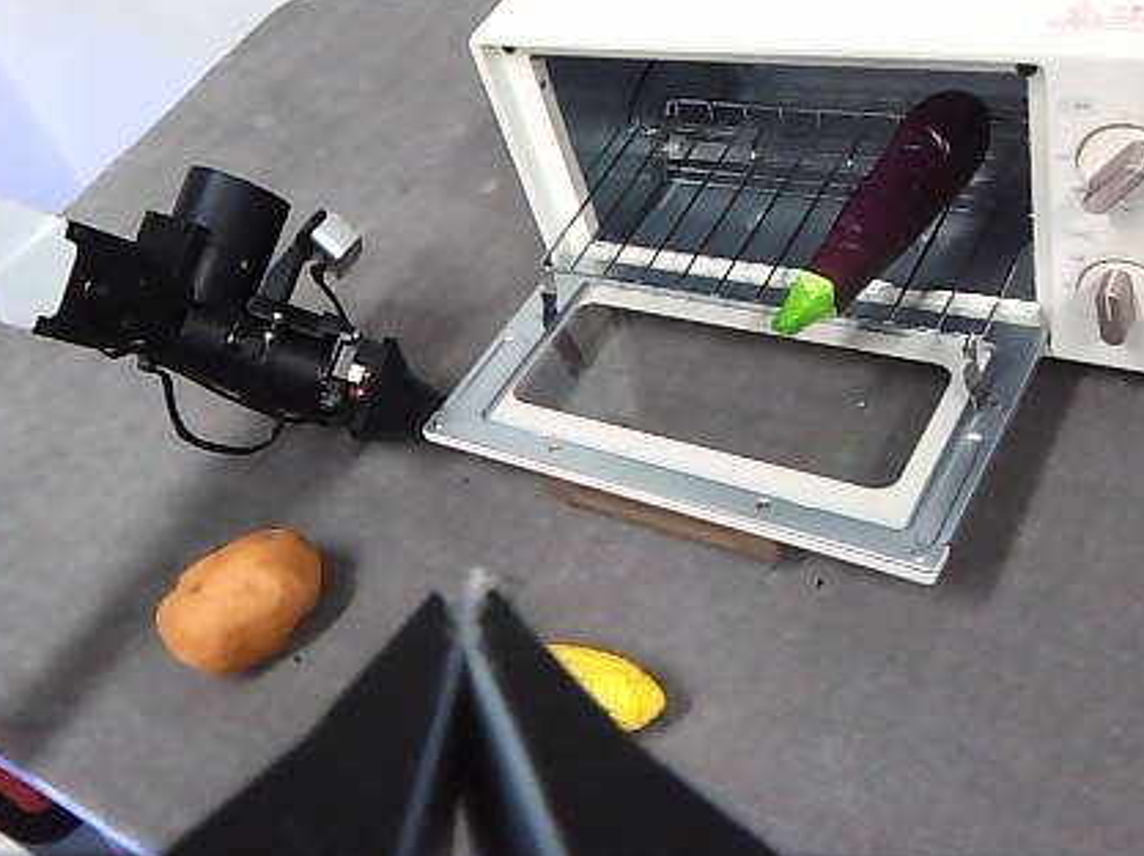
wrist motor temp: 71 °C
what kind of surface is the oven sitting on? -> a flat gray tabletop
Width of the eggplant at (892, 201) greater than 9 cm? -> nope
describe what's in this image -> A wrist-camera view shows an open white toaster oven with an eggplant on its rack, a black robot gripper by the oven door, and a potato and a yellow item on a gray surface.
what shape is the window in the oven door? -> It's a rectangle with rounded corners.
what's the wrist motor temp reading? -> The wrist motor temp is 71 °C.
